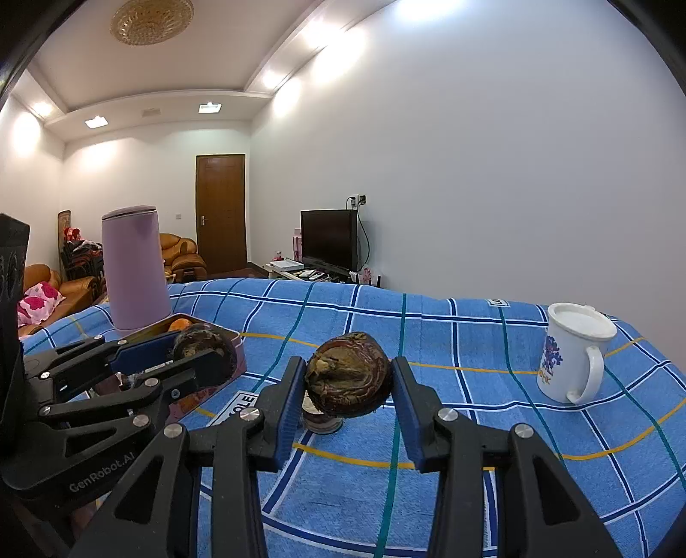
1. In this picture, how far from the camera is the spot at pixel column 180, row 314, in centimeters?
It's about 34.5cm away.
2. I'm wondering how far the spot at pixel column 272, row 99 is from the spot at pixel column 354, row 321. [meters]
It's about 4.045m.
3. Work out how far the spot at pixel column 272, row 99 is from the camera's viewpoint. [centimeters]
I'd say 296.5cm.
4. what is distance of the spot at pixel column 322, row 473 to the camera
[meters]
I'd estimate 0.168m.
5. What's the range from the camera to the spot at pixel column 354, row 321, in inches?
Looks like 15.1in.
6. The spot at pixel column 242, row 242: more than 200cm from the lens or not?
yes
